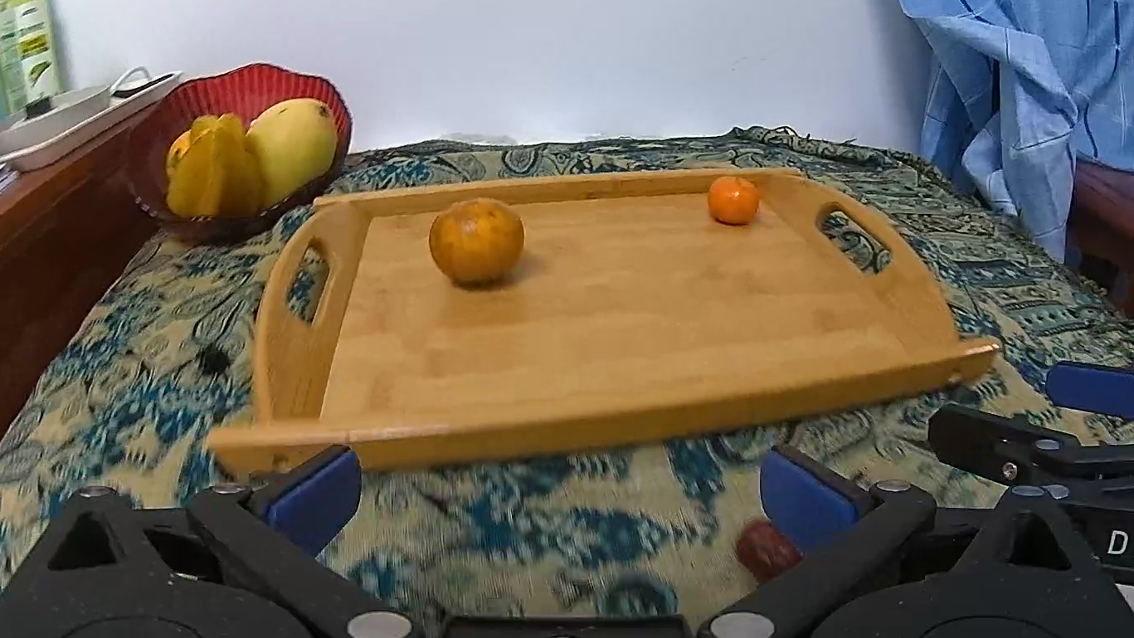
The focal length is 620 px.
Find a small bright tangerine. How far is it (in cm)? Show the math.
Position in the image: (733, 199)
Opposite edges: (707, 201), (760, 201)
Span in pixels = 760 - 707 = 53 px
True span ≈ 3.8 cm
Distance from the camera = focal length * true span / span in pixels = 620 * 3.8 / 53 = 44.5 cm
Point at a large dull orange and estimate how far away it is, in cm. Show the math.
Position in the image: (477, 240)
Opposite edges: (429, 243), (524, 243)
Span in pixels = 524 - 429 = 95 px
True span ≈ 5.3 cm
Distance from the camera = focal length * true span / span in pixels = 620 * 5.3 / 95 = 34.6 cm
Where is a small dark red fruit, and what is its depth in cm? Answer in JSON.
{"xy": [766, 547], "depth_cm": 20.3}
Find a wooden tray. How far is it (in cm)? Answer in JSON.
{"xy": [616, 348], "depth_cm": 31.1}
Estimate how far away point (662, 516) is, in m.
0.235
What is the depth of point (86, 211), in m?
0.423
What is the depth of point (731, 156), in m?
0.613
